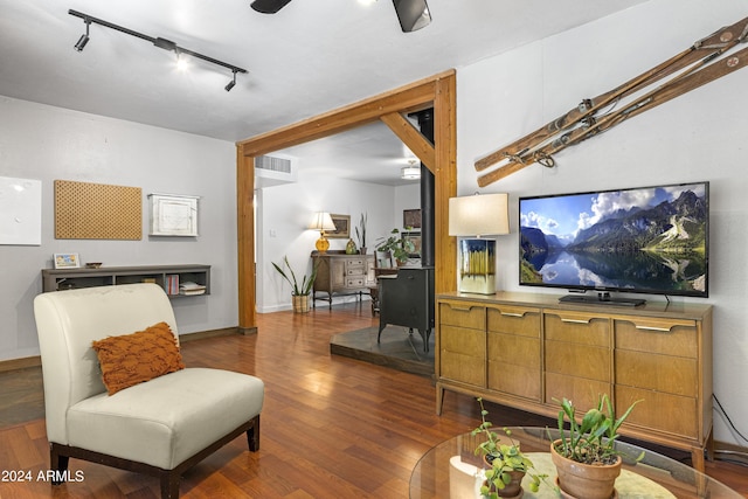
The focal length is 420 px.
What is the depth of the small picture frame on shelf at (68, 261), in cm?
419.9
